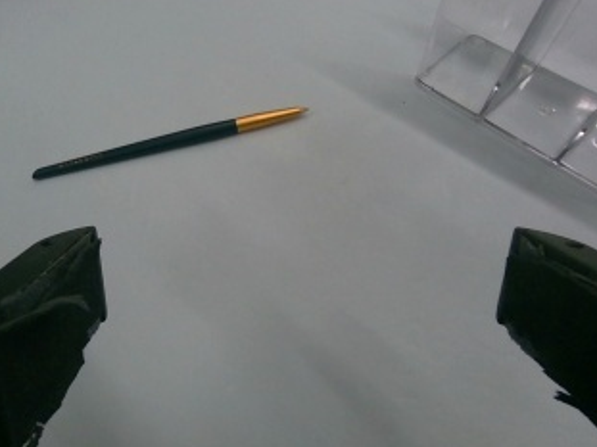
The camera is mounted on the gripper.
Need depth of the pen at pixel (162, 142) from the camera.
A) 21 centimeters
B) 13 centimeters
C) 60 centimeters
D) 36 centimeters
A

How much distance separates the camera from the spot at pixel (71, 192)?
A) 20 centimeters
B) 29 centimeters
A

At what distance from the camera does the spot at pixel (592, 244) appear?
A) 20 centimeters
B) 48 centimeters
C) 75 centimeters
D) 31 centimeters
A

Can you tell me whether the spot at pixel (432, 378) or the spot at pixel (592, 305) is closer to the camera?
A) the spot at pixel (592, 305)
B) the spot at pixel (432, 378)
A

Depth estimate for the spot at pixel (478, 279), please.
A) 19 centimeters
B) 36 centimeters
A

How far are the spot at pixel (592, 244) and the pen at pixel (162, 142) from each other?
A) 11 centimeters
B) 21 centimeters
B

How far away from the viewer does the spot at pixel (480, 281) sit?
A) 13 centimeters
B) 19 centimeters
B

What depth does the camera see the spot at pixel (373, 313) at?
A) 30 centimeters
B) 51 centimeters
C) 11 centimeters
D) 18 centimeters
D

